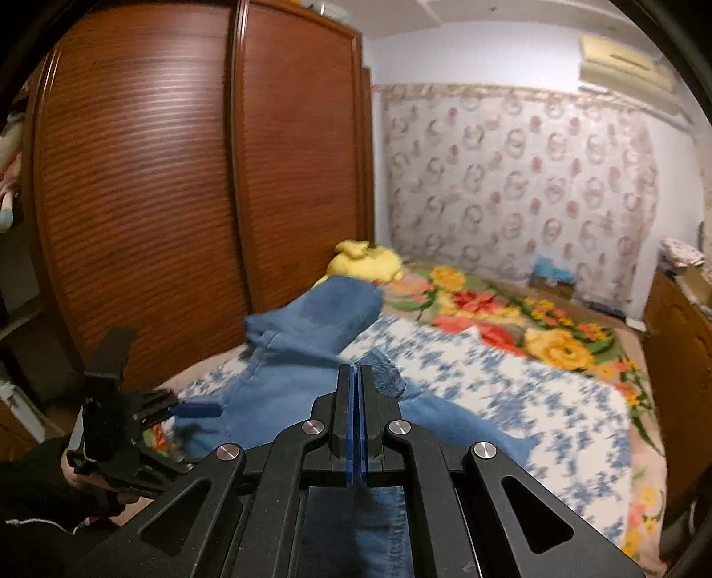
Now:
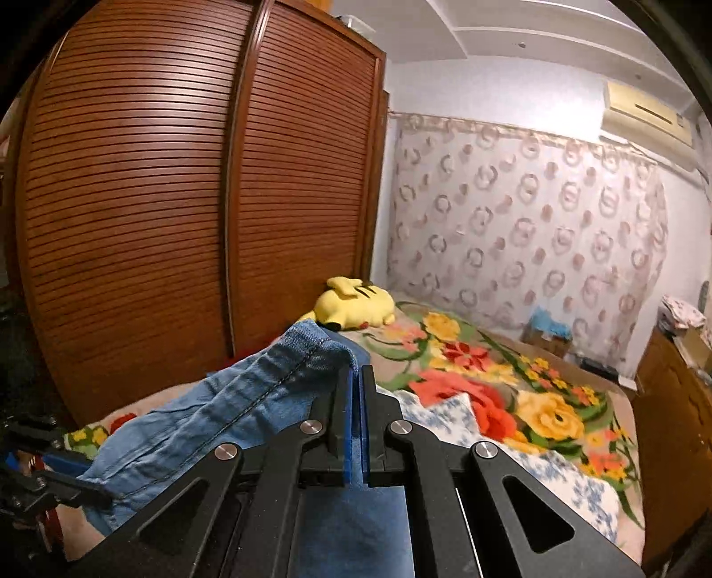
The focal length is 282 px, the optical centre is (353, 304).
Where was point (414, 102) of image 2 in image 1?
[396, 73]
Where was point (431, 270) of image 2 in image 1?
[433, 231]
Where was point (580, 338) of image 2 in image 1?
[583, 282]
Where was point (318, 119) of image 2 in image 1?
[307, 101]
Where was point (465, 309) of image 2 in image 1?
[470, 264]
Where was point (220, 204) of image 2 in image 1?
[230, 187]
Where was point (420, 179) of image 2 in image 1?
[411, 146]
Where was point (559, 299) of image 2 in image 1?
[559, 246]
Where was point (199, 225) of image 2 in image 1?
[212, 208]
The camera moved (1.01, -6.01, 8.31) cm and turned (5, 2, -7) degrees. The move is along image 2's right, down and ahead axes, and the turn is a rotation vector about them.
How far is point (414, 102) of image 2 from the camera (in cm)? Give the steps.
Match in image 1: (396, 73)
Lens distortion: too large to triangulate
Depth ≈ 179.7 cm
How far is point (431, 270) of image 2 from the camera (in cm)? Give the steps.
Match in image 1: (433, 231)
Lens distortion: small
Without the rotation = (433, 231) rotated by (-5, -2, 7) degrees = (428, 267)
Disparity in x = 428 − 431 = -3 px, too small to triangulate
Depth ≈ 207.7 cm
